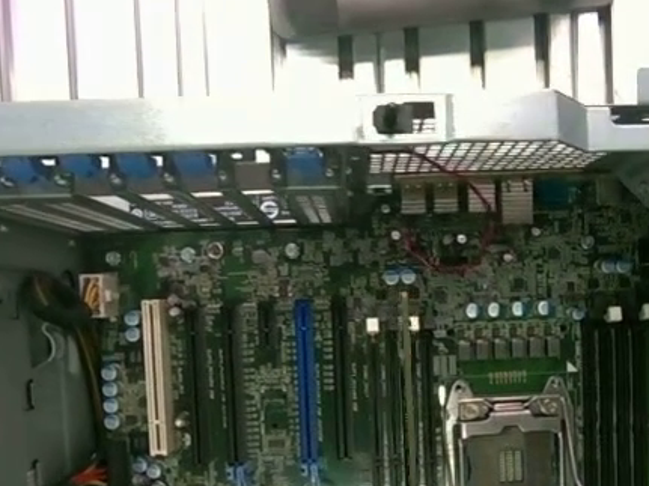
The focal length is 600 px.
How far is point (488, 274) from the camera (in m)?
0.345
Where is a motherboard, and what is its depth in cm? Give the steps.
Position in the image: (295, 370)
Edge pixels: (104, 411), (632, 365)
Span in pixels = √((632 − 104)² + (411 − 365)²) = 530 px
Real span ≈ 30.3 cm
Depth = focal length × real span ÷ span in pixels = 600 × 30.3 ÷ 530 = 34.3 cm
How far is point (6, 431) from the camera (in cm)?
25.8
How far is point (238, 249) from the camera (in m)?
0.337
